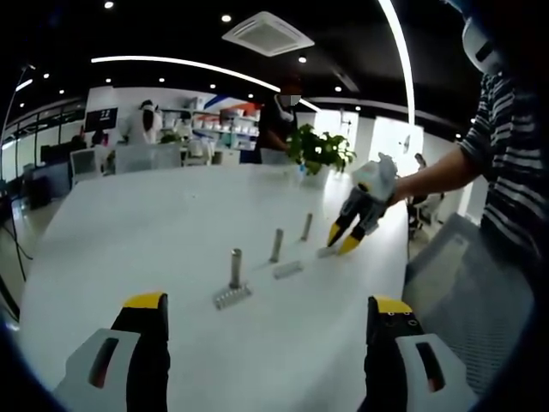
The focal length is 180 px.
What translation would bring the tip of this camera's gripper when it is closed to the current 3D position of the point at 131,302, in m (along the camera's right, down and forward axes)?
(-0.083, -0.008, -0.045)

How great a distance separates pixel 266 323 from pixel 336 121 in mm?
5579

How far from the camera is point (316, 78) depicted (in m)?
3.49

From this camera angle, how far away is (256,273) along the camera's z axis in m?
0.27

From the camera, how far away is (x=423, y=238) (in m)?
2.35

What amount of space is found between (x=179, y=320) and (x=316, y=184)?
88.0 cm

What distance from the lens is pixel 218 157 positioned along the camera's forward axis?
2.95 metres

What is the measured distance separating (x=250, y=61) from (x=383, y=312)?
456.3 cm

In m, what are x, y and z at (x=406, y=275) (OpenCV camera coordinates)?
(0.312, 0.144, 0.321)

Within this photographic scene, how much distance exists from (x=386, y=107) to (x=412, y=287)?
5.00 meters

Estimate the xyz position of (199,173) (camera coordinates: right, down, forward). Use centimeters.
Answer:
(-38.9, -21.1, 90.0)

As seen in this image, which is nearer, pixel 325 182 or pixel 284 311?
pixel 284 311

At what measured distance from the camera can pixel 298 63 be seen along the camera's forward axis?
9.533 feet

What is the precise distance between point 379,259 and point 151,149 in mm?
1255

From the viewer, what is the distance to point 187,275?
23.1cm

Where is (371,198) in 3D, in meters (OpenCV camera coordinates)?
(0.186, -0.027, 0.302)

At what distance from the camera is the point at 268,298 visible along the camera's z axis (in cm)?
22.0

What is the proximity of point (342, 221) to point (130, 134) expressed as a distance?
244.8cm

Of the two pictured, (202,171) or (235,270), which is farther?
(202,171)

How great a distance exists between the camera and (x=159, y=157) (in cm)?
95.8

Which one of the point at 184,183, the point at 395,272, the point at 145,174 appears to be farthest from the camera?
the point at 145,174

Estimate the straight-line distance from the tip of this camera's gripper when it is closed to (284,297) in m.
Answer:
0.12

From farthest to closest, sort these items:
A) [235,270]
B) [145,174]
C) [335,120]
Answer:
[335,120], [145,174], [235,270]

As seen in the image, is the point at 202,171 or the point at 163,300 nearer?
the point at 163,300

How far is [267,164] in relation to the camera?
157.1 centimetres

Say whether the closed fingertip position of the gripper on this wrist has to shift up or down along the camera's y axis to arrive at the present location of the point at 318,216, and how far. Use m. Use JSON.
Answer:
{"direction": "up", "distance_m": 0.049}

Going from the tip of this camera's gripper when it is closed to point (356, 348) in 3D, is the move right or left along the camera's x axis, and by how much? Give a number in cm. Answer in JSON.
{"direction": "right", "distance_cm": 9.3}
